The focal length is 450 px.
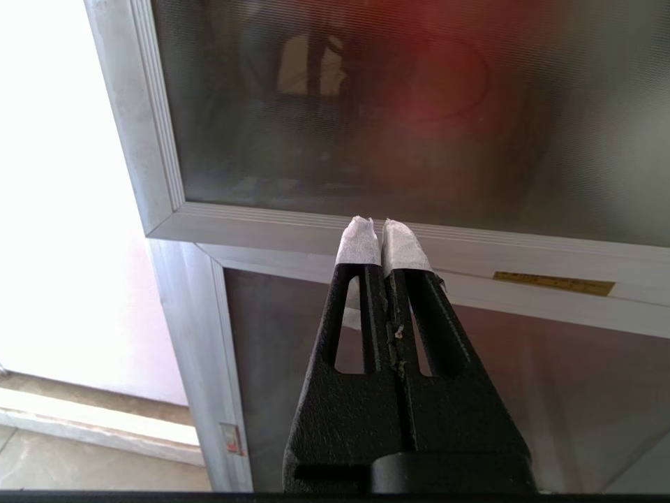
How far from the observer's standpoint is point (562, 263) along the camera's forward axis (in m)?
0.368

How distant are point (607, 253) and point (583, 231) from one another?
0.026m

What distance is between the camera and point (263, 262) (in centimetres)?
42.9

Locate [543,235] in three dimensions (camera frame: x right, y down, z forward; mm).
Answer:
(175, -14, 372)

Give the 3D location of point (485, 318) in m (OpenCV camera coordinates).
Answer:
(0.143, 0.063, 0.424)

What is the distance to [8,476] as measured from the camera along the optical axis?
1124 millimetres

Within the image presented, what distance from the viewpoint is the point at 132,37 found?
1.043ft

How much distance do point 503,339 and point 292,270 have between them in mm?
216

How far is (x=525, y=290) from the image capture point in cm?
39.2

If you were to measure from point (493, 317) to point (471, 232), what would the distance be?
0.311 feet

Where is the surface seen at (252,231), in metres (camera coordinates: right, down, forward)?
(-0.075, -0.018, 0.410)

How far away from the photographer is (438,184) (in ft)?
1.185

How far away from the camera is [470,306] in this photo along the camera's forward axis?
0.418 meters

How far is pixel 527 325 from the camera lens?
0.418 m

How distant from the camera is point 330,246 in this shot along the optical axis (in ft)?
1.324
